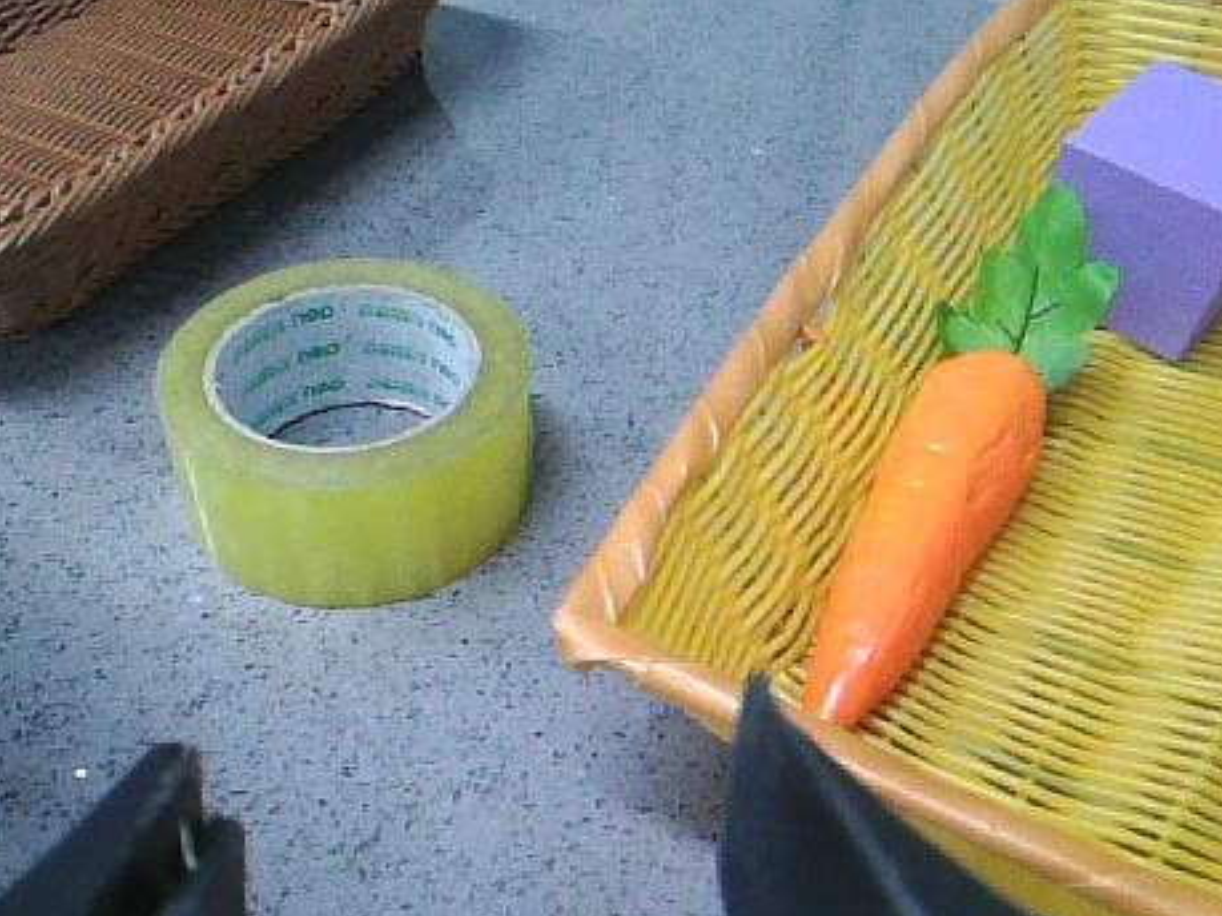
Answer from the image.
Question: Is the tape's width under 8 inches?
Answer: yes

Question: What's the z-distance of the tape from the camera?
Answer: 14.1 inches

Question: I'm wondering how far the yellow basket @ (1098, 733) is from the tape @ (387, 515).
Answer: 7.4 inches

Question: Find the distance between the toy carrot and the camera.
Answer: 13.9 inches

